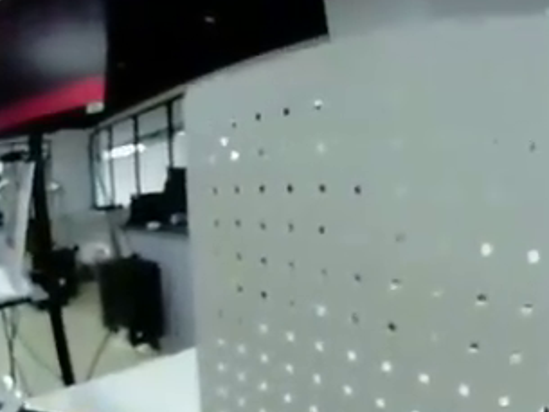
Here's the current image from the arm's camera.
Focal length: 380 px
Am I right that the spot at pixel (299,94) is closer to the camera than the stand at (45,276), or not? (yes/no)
yes
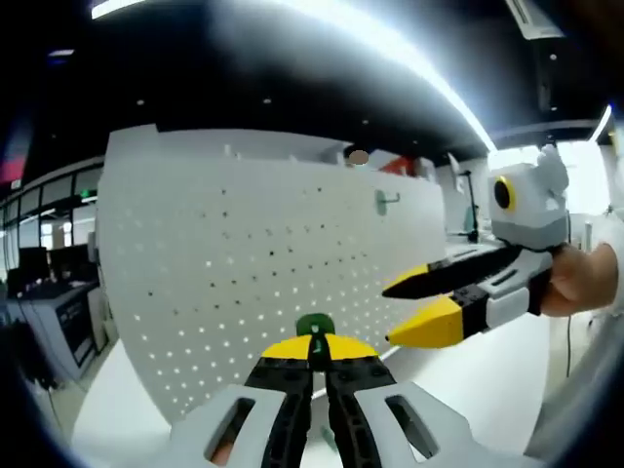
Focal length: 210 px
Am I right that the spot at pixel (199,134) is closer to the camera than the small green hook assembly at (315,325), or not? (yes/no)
no
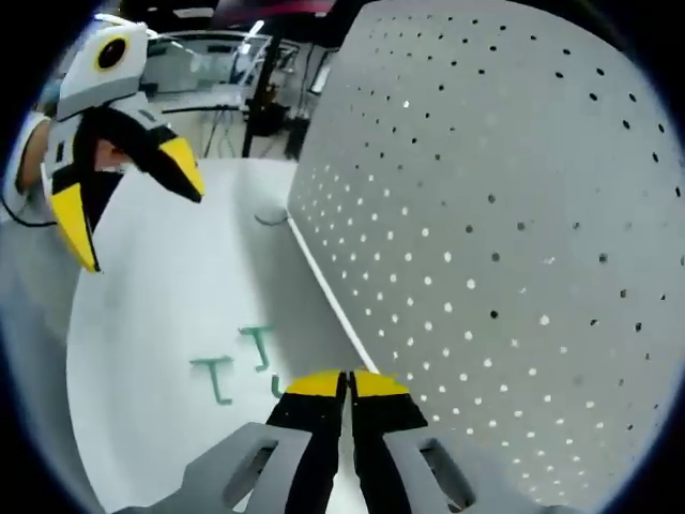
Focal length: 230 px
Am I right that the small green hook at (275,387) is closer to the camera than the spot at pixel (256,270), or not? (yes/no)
yes
